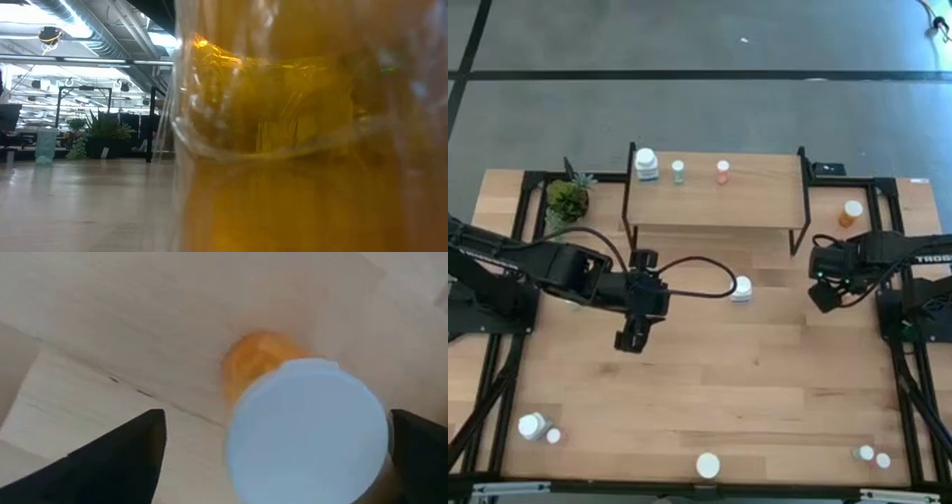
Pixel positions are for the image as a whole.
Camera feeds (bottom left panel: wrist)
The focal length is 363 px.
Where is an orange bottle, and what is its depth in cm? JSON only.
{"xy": [301, 430], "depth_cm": 9.6}
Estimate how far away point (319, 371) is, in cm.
9.2
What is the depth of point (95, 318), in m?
0.145
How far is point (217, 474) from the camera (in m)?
0.172
